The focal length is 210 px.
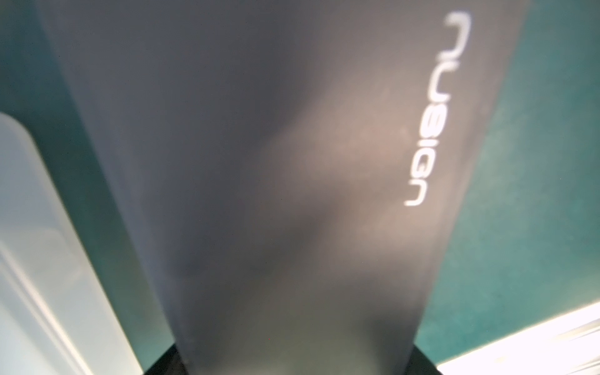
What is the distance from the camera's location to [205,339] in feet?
0.207

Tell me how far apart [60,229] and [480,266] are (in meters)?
0.155

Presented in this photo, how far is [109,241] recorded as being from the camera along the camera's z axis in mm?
75

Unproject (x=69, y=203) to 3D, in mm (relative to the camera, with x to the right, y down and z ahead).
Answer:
(-75, 2, 69)

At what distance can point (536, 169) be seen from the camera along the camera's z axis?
0.065m

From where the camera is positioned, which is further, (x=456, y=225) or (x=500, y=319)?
(x=500, y=319)

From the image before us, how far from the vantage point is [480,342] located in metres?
0.105

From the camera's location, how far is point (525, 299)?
3.57 inches

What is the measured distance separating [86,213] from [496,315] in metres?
0.171

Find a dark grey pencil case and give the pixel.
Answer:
(260, 162)

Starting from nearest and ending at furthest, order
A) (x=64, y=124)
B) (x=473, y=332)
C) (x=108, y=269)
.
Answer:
(x=64, y=124)
(x=108, y=269)
(x=473, y=332)

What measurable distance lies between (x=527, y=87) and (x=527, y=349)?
4.91 inches

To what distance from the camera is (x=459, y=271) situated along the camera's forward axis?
0.084 meters

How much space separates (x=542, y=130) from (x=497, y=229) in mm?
32

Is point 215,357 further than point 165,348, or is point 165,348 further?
point 165,348

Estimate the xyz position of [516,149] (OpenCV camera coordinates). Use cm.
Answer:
(6.6, -1.3, 6.3)

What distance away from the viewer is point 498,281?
8.6 cm

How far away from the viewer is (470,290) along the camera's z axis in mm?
89
